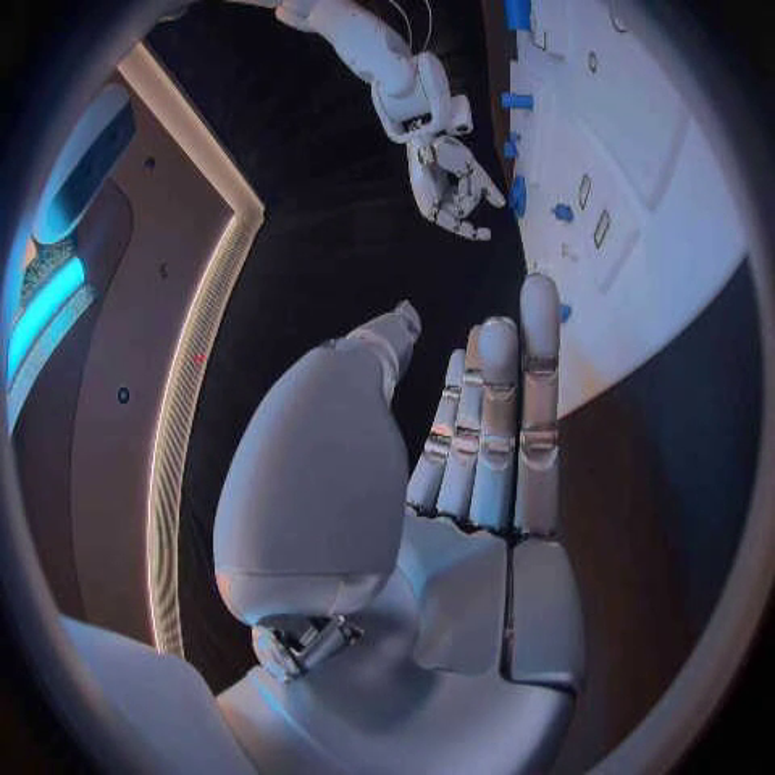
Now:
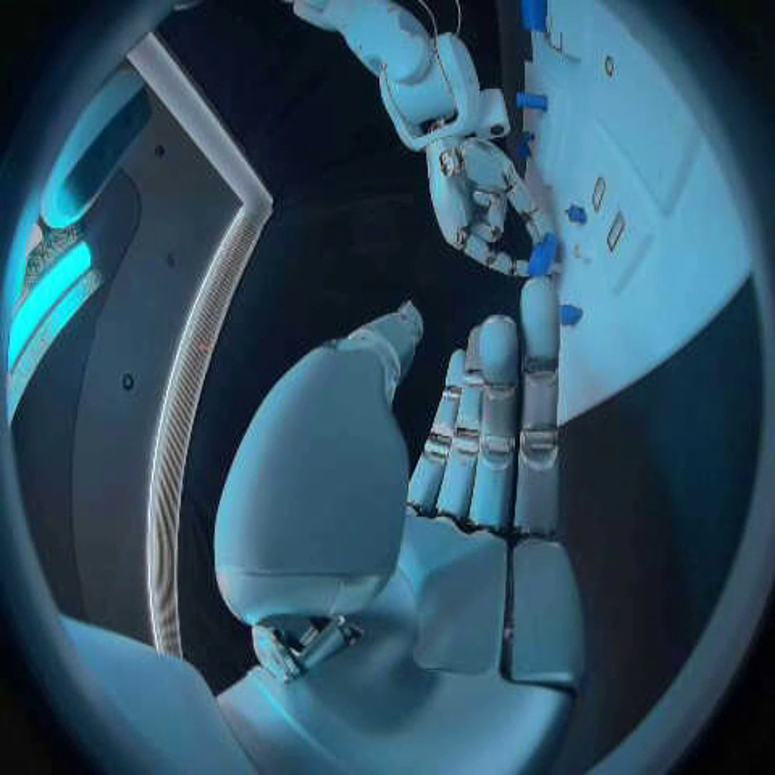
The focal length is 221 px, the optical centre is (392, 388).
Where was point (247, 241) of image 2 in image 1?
[240, 249]
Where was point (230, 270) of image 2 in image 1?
[223, 278]
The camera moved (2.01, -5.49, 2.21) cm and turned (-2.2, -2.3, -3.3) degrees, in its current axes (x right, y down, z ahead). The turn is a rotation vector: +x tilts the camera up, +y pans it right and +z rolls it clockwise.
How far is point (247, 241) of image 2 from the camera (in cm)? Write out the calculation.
Match in image 1: (240, 249)
Lens distortion: too large to triangulate
Estimated depth ~ 95.8 cm
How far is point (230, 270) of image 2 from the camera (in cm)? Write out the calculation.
Match in image 1: (223, 278)
Lens distortion: too large to triangulate
Estimated depth ~ 89.9 cm
